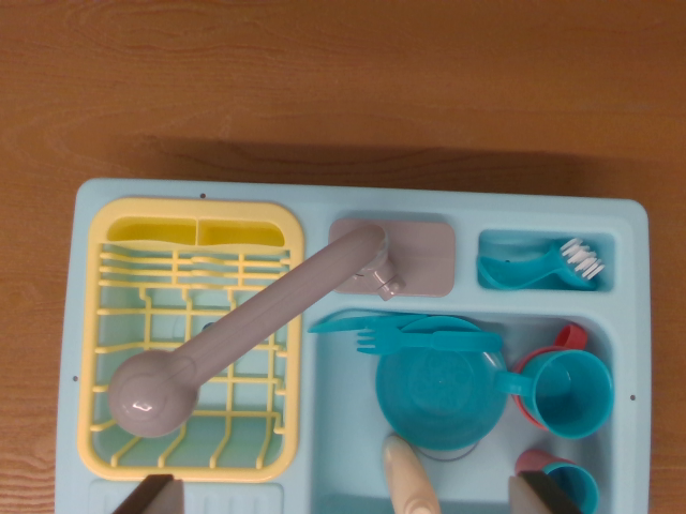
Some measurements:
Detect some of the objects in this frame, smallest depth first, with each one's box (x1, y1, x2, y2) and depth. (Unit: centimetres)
1. gray toy faucet: [108, 224, 405, 437]; 24.0 cm
2. beige plastic bottle: [383, 436, 441, 514]; 40.0 cm
3. blue toy brush: [477, 238, 605, 290]; 45.6 cm
4. red toy cup: [516, 450, 599, 514]; 45.9 cm
5. blue toy cup: [542, 462, 599, 514]; 46.0 cm
6. red toy cup: [512, 324, 587, 430]; 46.4 cm
7. yellow dish rack: [77, 198, 303, 482]; 47.6 cm
8. blue toy cup: [496, 350, 613, 439]; 47.9 cm
9. light blue toy sink: [56, 180, 651, 514]; 49.2 cm

